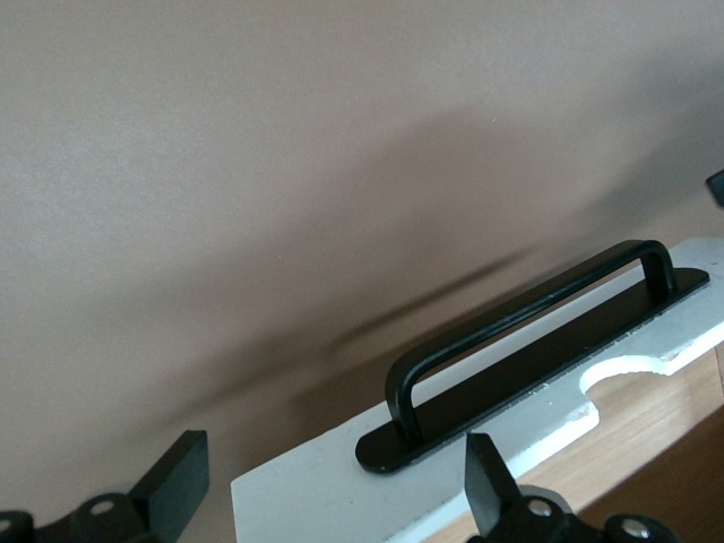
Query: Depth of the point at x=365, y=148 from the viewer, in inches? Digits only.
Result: 12.5
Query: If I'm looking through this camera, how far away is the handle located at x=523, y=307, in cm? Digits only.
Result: 20.2
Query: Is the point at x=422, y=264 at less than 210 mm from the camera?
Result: nope
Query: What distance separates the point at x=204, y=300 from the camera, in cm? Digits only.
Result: 29.0
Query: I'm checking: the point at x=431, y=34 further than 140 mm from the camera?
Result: yep
